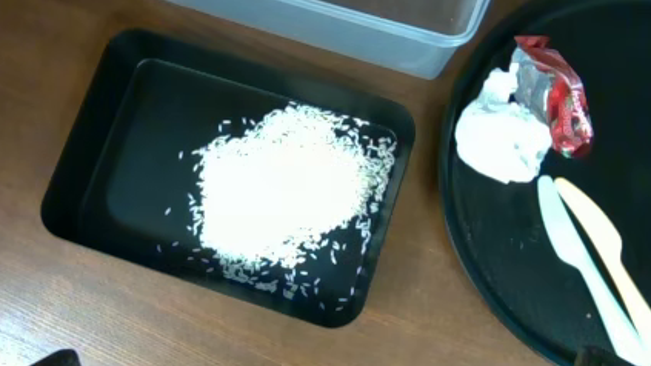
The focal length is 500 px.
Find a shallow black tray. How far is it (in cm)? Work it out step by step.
Position in the image: (171, 88)
Opposite edges: (75, 122), (387, 223)
Size in pixels = √((387 - 75)² + (223 - 122)²) = 328 px
Physical size ≈ 27.3 cm
Depth = focal length × physical size / size in pixels = 500 × 27.3 / 328 = 41.6 cm
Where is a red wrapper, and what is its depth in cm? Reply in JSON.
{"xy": [568, 119], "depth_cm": 39.7}
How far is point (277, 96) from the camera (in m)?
0.446
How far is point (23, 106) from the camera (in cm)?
45.1
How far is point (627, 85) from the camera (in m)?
0.440
